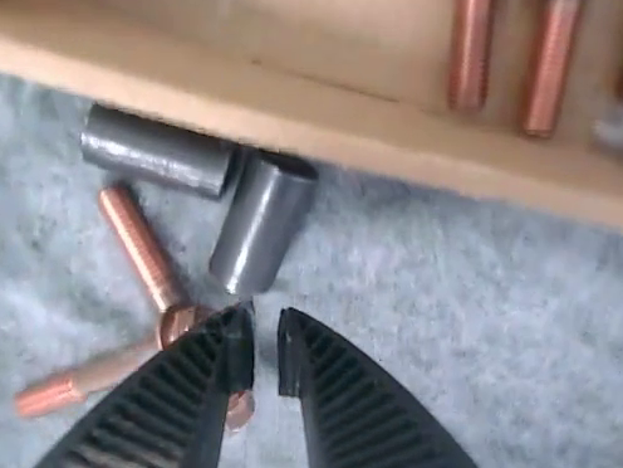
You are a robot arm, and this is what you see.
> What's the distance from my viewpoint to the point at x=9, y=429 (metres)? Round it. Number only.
0.18
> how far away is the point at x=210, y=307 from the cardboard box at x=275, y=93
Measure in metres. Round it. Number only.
0.07
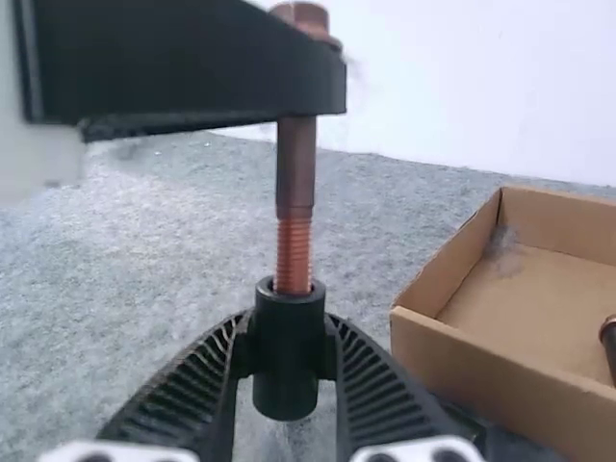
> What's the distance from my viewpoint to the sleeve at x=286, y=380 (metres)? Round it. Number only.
0.11
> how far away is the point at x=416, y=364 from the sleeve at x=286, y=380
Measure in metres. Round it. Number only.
0.10
